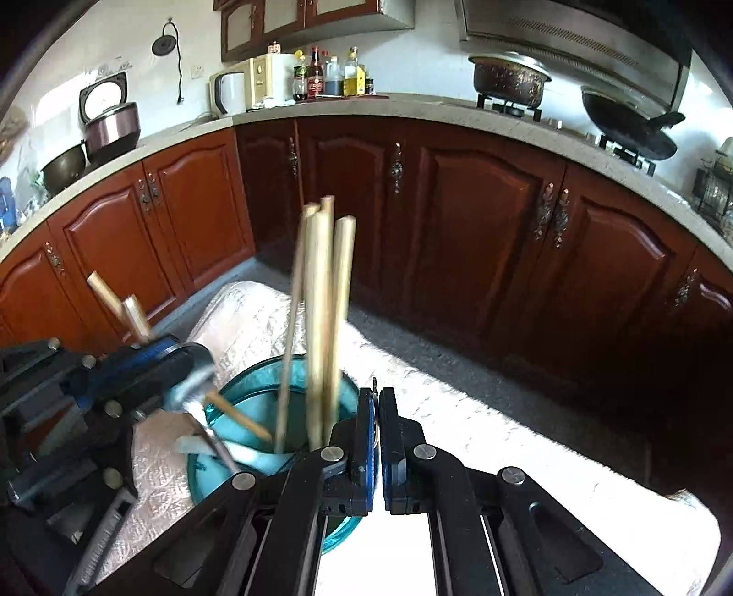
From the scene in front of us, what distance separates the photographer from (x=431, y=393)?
0.816 feet

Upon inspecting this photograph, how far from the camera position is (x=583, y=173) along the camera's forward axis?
41.1 cm

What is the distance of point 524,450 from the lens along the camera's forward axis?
205 millimetres

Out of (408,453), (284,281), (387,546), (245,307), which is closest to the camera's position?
(408,453)

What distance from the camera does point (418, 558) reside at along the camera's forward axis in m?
0.183

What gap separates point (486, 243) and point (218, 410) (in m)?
0.707

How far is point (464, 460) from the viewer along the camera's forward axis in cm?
21.9

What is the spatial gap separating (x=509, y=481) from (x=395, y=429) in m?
0.043

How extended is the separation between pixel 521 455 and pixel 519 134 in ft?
1.962

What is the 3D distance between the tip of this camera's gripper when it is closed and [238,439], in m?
0.111

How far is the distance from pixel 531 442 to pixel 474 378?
2.501 ft

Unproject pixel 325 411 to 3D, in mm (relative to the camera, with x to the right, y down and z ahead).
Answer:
(-26, 50, 160)

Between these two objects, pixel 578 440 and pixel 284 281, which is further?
pixel 284 281

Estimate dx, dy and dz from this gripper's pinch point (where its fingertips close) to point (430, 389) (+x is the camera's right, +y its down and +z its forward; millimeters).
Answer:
(54, 21, 122)

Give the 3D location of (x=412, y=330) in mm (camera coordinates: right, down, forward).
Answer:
(161, 15, 1052)

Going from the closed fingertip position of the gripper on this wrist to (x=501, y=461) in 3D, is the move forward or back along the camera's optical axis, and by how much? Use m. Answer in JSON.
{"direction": "forward", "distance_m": 0.078}

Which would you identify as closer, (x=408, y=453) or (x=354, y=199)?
(x=408, y=453)

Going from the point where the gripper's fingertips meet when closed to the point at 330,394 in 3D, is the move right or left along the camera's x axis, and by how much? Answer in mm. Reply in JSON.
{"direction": "left", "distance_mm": 23}

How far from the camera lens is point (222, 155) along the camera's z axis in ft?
2.931

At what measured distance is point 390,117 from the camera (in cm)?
58.4

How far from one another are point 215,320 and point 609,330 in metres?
0.893

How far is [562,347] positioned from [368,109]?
0.862 meters

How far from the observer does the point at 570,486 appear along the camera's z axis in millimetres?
176

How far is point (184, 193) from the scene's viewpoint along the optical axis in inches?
33.25

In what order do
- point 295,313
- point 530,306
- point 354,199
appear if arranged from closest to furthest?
point 295,313 < point 530,306 < point 354,199

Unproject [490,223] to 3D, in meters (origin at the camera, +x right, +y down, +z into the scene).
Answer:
(0.303, -0.259, 0.633)
